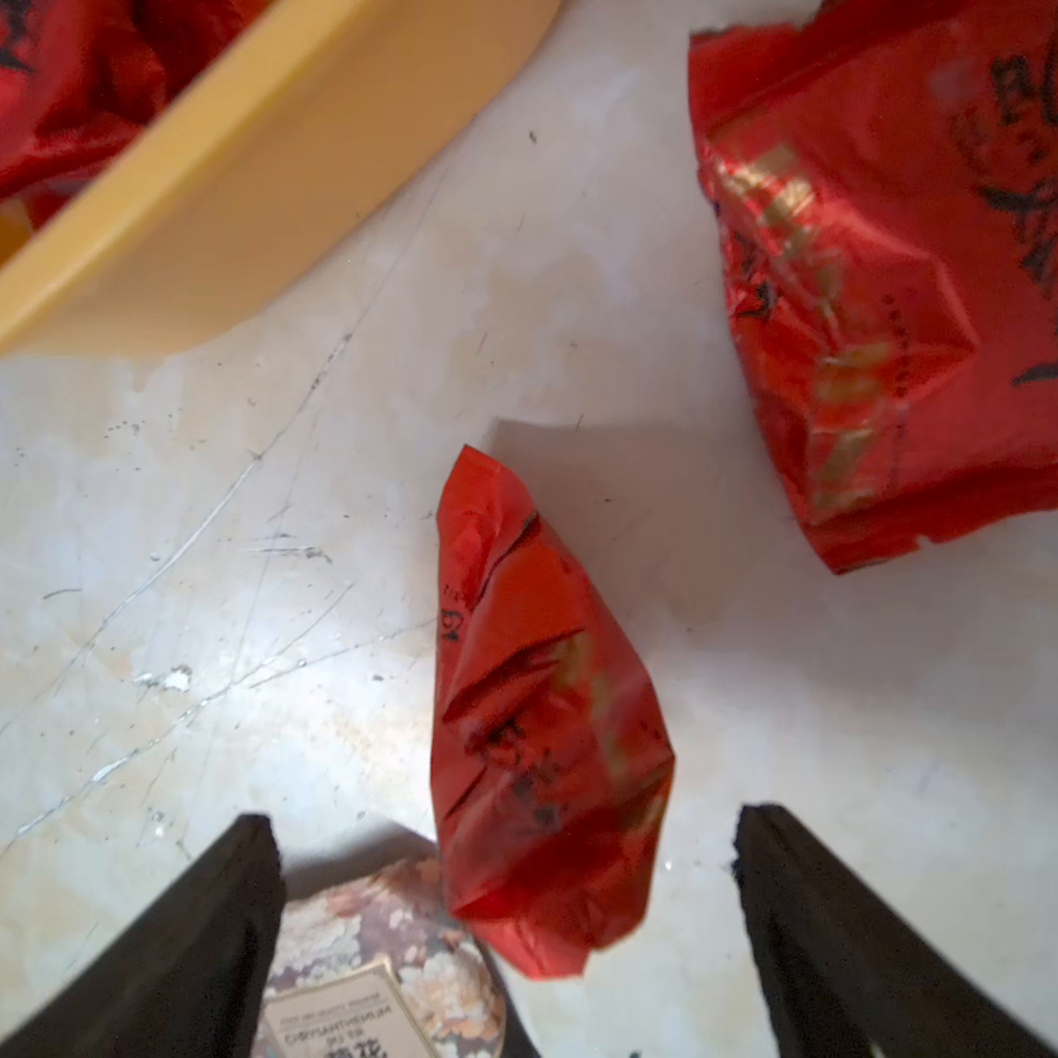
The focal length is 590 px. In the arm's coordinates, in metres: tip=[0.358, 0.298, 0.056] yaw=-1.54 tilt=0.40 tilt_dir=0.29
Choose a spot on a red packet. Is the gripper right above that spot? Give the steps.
Red packet: at (890, 126)
Going straight down, the gripper lands at: (505, 860)
Error right in the picture ≈ 0.059 m
Error up in the picture ≈ 0.110 m
Picture right, in the arm's axes = (cos(yaw), sin(yaw)) = (cos(-1.54), sin(-1.54)) = (0.031, -1.000)
Picture up, in the arm's axes = (-sin(yaw), cos(yaw)) = (1.000, 0.031)
Move = error right * picture right + error up * picture up = 0.059 * (0.031, -1.000) + 0.110 * (1.000, 0.031) = (0.112, -0.056) m
New position = tip + move = (0.358, 0.298) + (0.112, -0.056) = (0.470, 0.242) m
Length of the move = sqrt(0.112^2 + (-0.056)^2) = 0.125 m
Lined up (within 0.02 m)? 0.125 >= 0.02, so no
